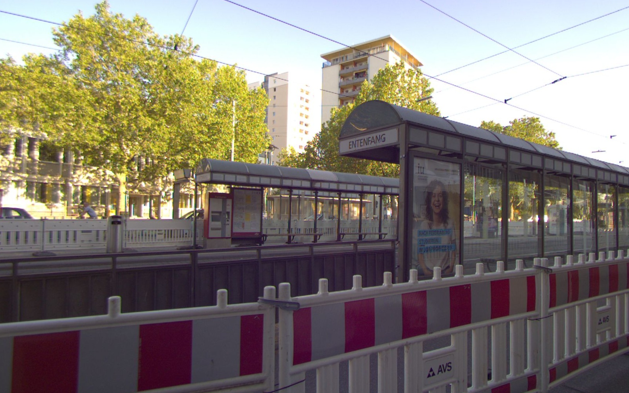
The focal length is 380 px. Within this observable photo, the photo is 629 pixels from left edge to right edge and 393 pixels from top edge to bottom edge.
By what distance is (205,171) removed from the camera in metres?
12.8

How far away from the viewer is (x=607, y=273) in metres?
3.51

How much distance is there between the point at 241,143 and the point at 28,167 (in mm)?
18523

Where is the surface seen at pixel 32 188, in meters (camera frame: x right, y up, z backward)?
(-24.99, 0.70, -35.12)

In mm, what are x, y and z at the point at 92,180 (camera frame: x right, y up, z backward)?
(-22185, 1512, -39409)

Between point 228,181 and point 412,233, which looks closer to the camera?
point 412,233

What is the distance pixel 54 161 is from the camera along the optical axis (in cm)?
3659

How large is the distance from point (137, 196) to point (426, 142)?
43.6 meters

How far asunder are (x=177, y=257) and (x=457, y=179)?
8.54 metres

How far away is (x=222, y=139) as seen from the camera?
36180 mm

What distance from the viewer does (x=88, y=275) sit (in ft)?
28.2

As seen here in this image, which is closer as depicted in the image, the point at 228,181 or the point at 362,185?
the point at 228,181

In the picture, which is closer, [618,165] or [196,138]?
[618,165]

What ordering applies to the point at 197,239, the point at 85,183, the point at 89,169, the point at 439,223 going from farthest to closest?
the point at 85,183
the point at 89,169
the point at 197,239
the point at 439,223

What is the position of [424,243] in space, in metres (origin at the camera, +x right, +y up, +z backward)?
(1.69, -0.70, -5.82)

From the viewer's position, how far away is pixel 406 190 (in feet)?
18.4

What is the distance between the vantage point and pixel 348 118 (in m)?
6.61

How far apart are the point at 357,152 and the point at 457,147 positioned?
179cm

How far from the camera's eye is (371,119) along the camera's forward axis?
6.16m

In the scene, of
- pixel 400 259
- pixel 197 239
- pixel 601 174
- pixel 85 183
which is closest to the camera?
pixel 400 259

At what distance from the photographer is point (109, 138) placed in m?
32.6

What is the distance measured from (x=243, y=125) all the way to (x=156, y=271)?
30.6m

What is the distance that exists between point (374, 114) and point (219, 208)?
357 inches
